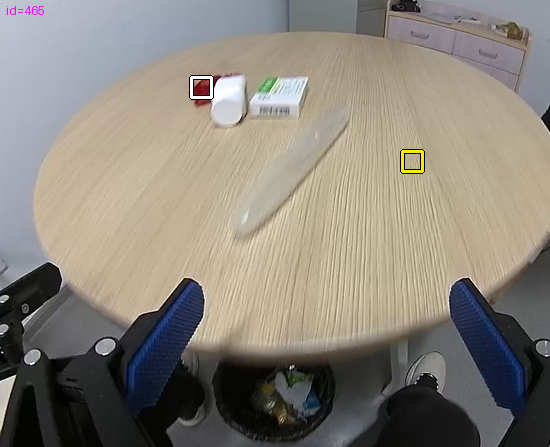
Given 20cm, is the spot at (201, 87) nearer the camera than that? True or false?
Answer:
False
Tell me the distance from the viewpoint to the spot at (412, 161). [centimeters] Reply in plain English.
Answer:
The distance between the camera and the spot at (412, 161) comes out to 27cm.
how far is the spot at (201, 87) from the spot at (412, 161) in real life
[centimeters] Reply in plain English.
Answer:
The spot at (201, 87) lies at a distance from the spot at (412, 161) of about 32cm.
